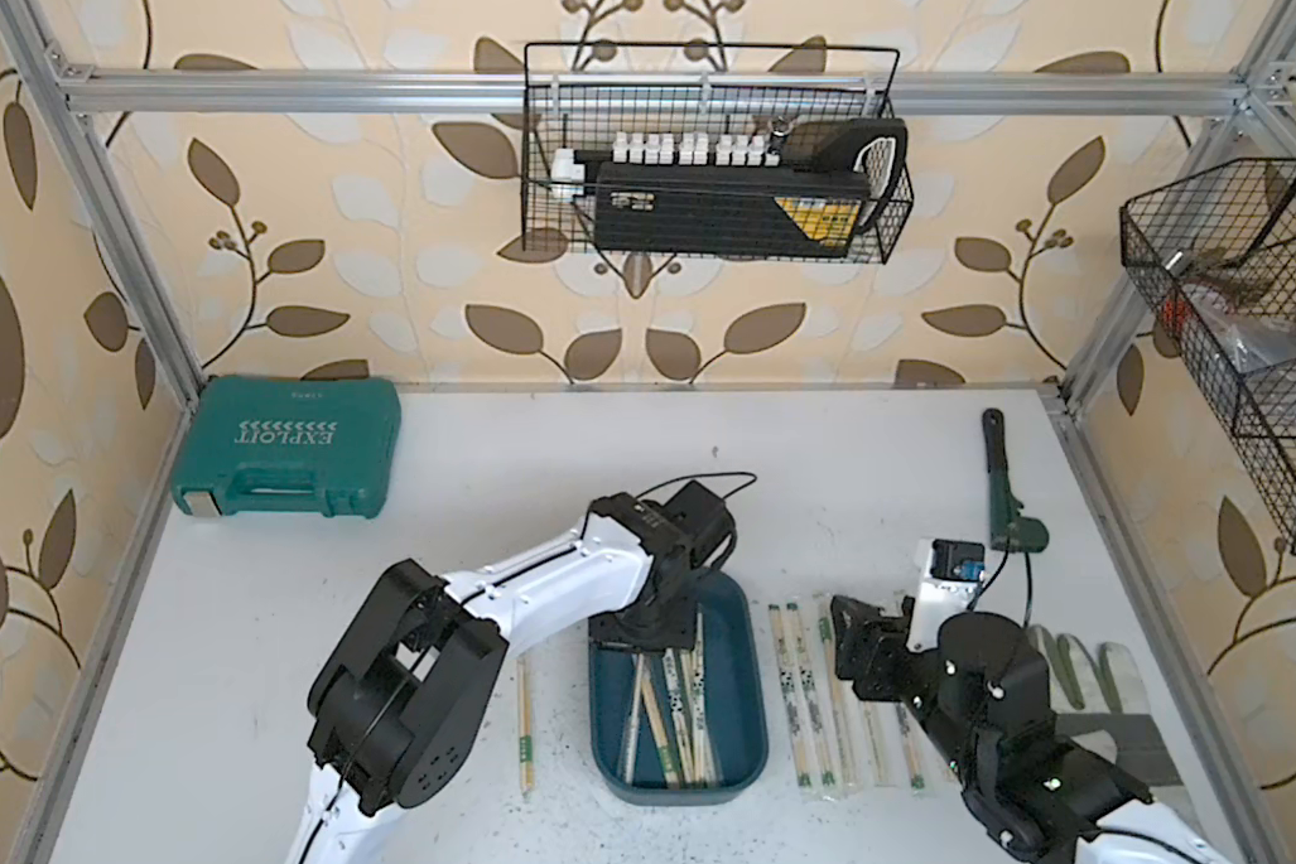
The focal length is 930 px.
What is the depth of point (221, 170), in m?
1.016
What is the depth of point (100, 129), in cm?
98.2
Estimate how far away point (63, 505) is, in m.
0.986
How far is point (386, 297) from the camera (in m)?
1.150
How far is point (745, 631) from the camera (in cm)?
93.6
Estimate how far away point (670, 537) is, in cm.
71.8
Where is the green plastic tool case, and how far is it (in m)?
(323, 447), 1.110 m
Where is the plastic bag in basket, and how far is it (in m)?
(1252, 337), 0.746 m
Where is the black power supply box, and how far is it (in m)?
(642, 210), 0.851 m
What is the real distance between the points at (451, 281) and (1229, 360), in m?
0.793
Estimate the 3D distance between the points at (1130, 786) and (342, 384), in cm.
93.9
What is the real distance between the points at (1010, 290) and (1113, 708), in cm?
50.4
